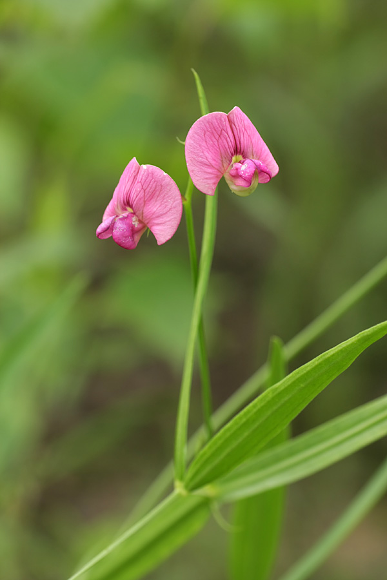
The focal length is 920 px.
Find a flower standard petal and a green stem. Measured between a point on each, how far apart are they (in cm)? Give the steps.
Flower standard petal: pixel (209, 151), depth ≈ 16.8 cm
Green stem: pixel (194, 317), depth ≈ 18.1 cm
Offset across the image ≈ 3.1 cm
Depth offset = 18.1 - 16.8 = 1.3 cm
Distance = sqrt(offset across the image^2 + depth offset^2) = sqrt(3.1^2 + 1.3^2) = 3.4 cm
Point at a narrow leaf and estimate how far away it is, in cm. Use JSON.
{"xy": [200, 94], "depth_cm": 17.8}
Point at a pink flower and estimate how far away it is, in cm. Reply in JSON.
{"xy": [228, 153], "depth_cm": 17.2}
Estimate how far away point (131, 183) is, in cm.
17.1
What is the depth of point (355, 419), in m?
0.188
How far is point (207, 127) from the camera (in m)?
0.166
